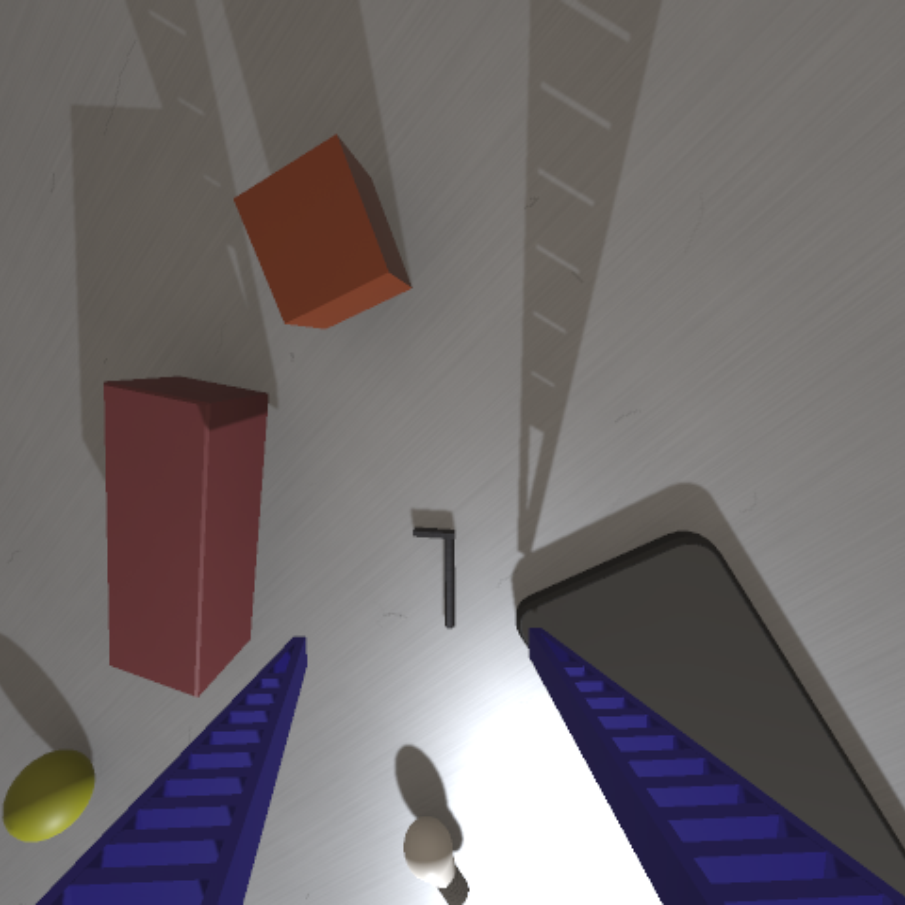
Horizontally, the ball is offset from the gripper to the left.
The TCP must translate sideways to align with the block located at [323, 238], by 29mm to the left.
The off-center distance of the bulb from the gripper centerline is 9mm to the right.
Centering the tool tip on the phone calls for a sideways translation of 102mm to the right.
